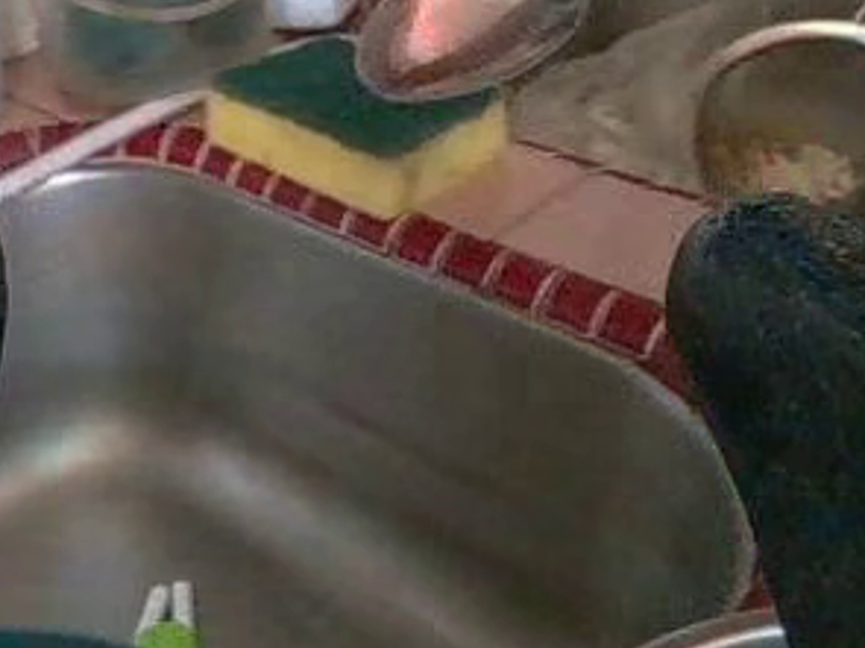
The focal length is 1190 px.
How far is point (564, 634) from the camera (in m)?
0.393
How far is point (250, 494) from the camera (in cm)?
48.3
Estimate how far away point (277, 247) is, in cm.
44.2
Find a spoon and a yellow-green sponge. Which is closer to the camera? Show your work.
Spoon: at (491, 4), depth: about 32.2 cm
Yellow-green sponge: at (294, 109), depth: about 43.3 cm
Comparison: 32.2 < 43.3
Closer to the camera: spoon
